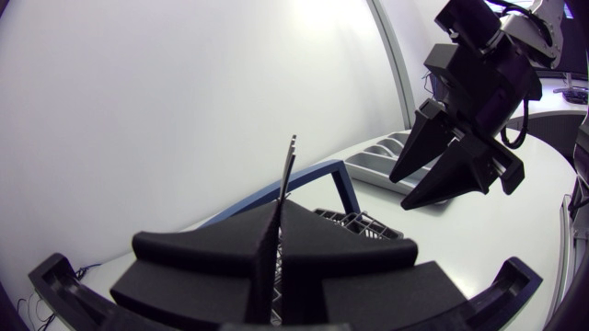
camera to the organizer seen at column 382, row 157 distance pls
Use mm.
556 mm
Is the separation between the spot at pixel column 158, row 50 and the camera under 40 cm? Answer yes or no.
No
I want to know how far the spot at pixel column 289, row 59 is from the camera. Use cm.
80.9 cm
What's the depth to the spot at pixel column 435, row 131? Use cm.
17.4 cm
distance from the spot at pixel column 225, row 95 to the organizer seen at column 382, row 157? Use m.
0.558 m
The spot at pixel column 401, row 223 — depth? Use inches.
13.8 in
